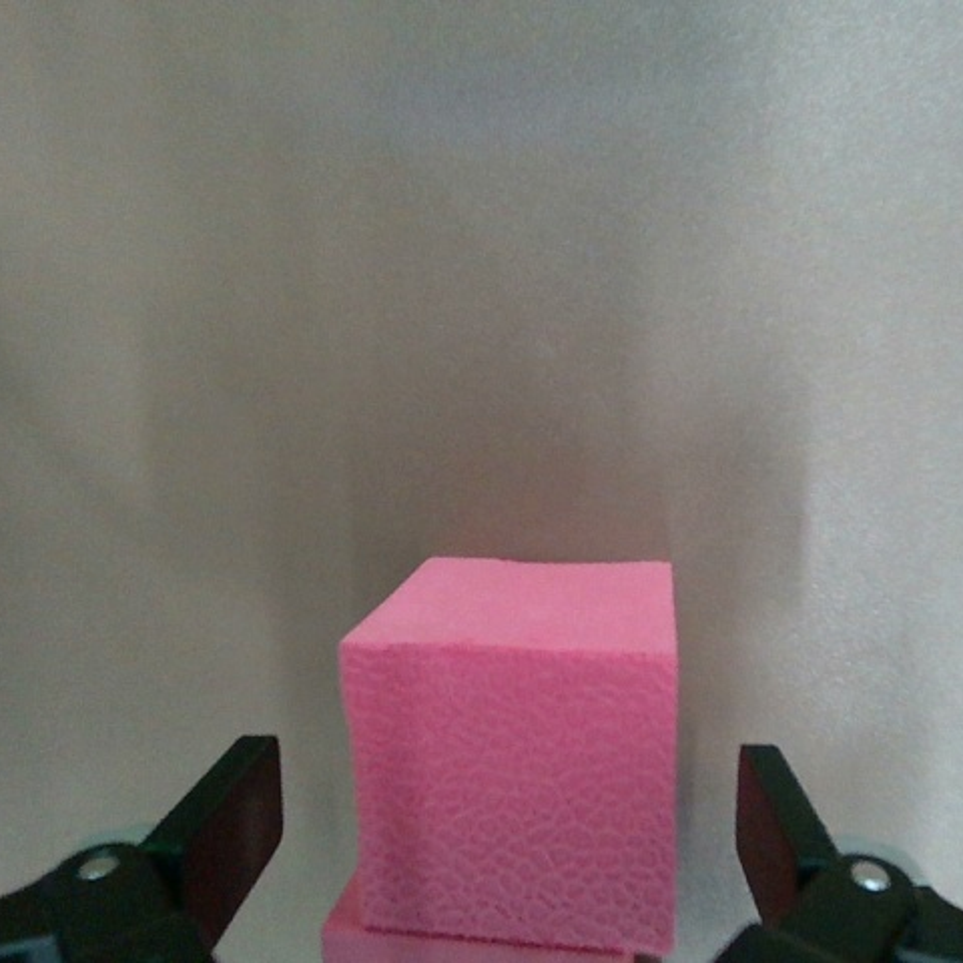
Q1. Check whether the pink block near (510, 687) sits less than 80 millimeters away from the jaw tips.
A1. Yep

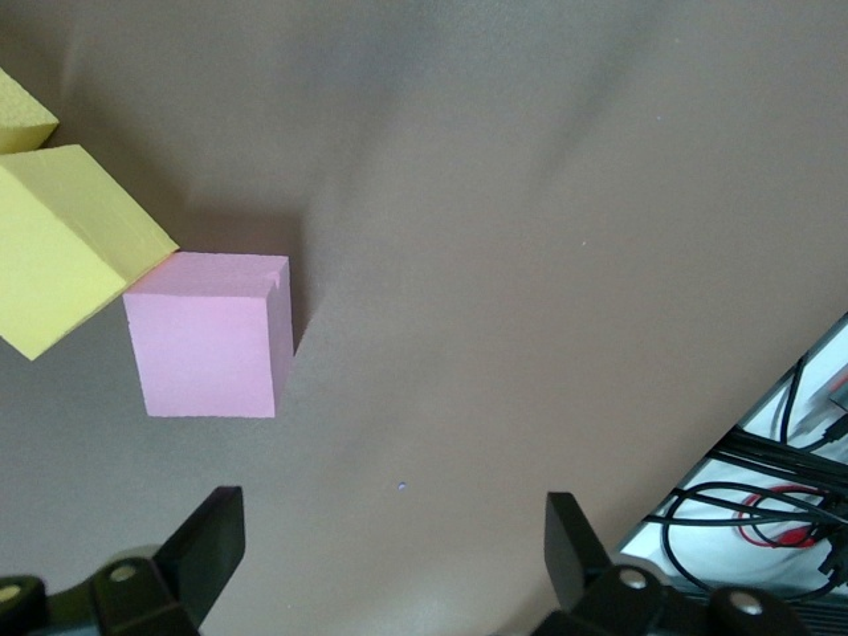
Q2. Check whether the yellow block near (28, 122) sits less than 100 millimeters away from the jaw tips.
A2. Nope

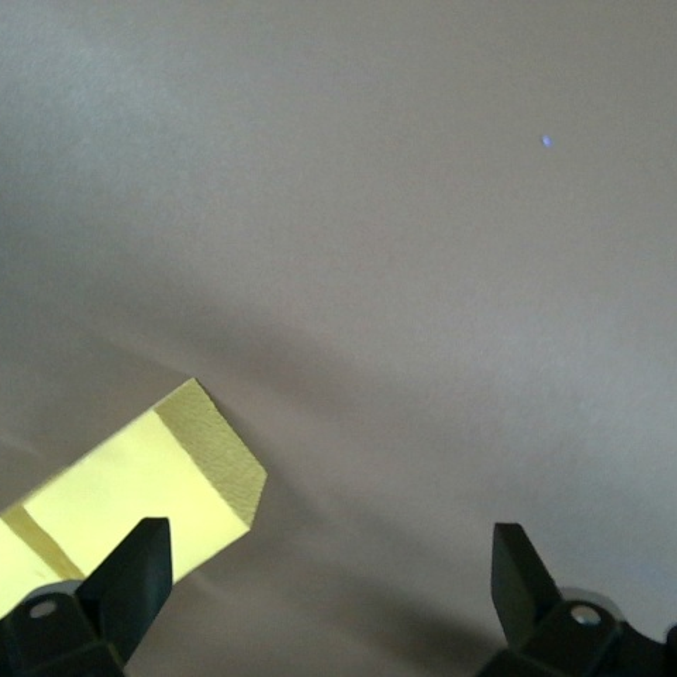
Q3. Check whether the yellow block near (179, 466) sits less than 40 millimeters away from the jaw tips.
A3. Nope

